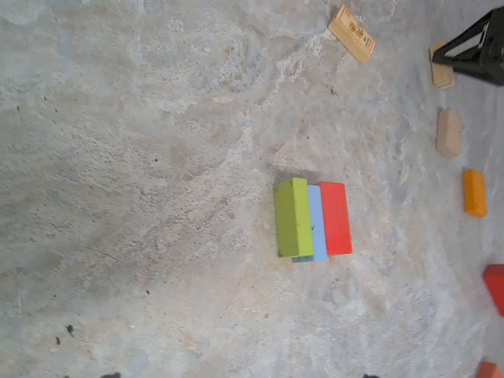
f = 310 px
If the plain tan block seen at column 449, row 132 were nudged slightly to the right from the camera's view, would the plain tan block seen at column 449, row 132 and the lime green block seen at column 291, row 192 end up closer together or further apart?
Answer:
Further apart.
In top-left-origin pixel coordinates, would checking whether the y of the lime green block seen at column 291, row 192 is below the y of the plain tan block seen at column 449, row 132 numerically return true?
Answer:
No.
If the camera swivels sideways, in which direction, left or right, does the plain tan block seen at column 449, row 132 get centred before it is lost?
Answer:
Right.
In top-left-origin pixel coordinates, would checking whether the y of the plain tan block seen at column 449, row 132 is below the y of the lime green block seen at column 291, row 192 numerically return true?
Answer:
Yes.
